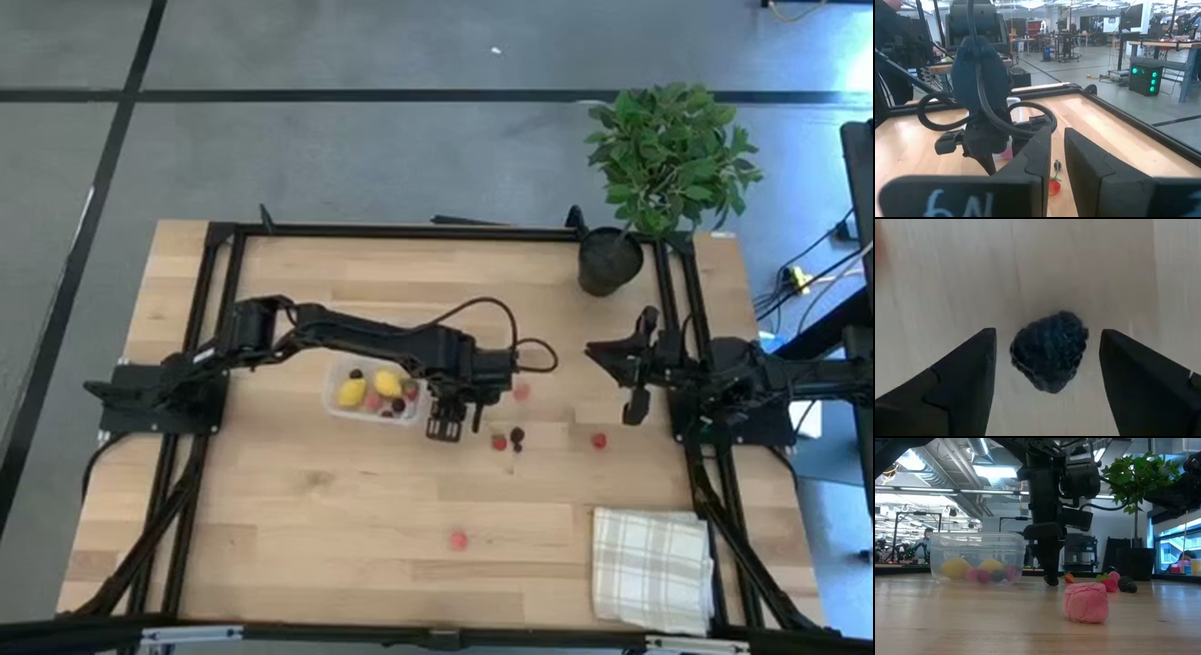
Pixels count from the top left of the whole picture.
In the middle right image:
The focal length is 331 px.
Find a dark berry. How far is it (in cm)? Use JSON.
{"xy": [1048, 352], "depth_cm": 10.6}
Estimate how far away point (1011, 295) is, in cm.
12.2
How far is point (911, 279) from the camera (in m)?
0.126
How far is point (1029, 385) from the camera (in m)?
0.128
